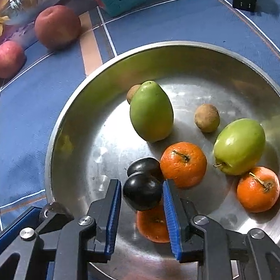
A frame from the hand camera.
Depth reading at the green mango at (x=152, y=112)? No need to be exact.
Roughly 15 centimeters.
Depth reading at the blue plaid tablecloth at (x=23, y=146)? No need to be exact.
Roughly 23 centimeters.
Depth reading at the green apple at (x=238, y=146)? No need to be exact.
Roughly 13 centimeters.
